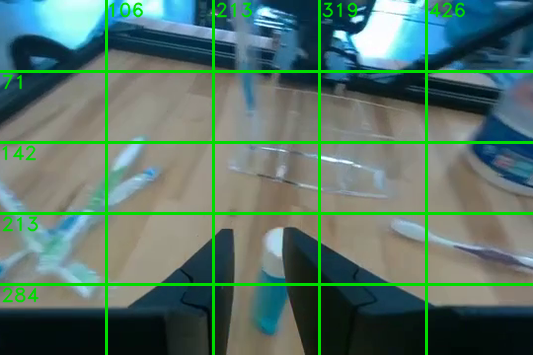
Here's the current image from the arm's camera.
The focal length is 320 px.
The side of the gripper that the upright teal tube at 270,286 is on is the right.
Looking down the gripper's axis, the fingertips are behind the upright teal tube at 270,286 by 6 cm.
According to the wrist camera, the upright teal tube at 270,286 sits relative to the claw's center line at 7 cm down.
